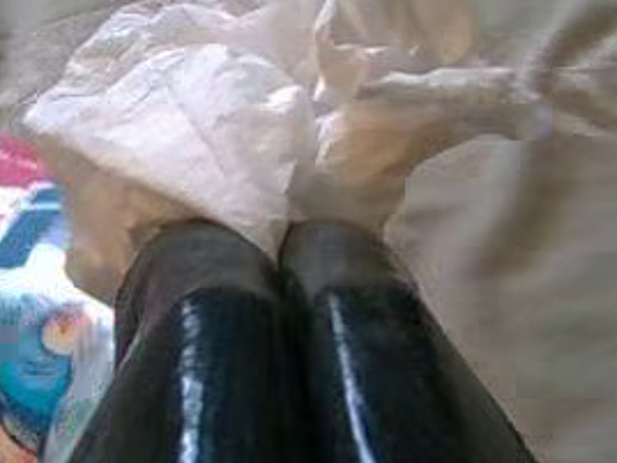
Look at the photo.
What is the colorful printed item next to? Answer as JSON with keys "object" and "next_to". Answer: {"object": "colorful printed item", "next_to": "crumpled whitish sheet"}
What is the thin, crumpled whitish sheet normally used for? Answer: Thin, crumpled sheets like this are normally used for wrapping or wiping things.
Find the distance between the point at (166,192) and the tissue seen at (272,79). (Unit: mm) Leave out the unit. Answer: 20
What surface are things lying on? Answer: A beige, wrinkled fabric surface.
From this vantage point, how far off is the point at (162,33) (mm)? Leave out the unit. Answer: 132
Report the depth value at the tissue seen at (272,79). (Unit: mm) Leave out the unit. Answer: 110
